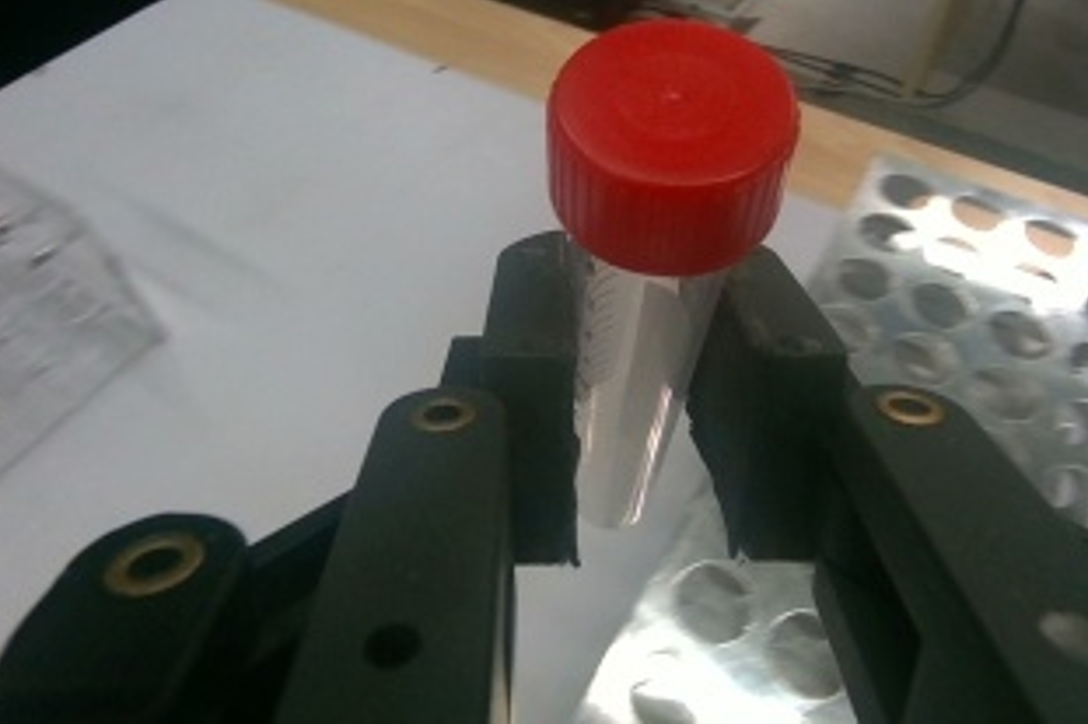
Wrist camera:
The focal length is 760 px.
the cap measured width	2 centimetres
